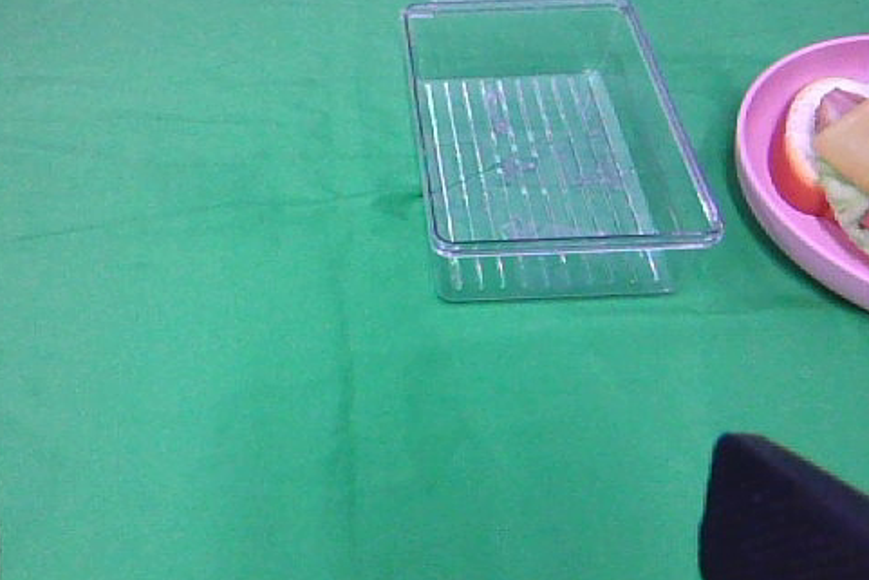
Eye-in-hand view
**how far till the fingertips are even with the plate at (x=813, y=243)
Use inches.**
12.1 in

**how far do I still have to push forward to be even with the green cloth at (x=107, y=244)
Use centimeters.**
34.6 cm

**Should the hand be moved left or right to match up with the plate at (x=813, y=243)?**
right

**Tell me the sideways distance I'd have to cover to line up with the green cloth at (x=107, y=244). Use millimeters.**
left 122 mm

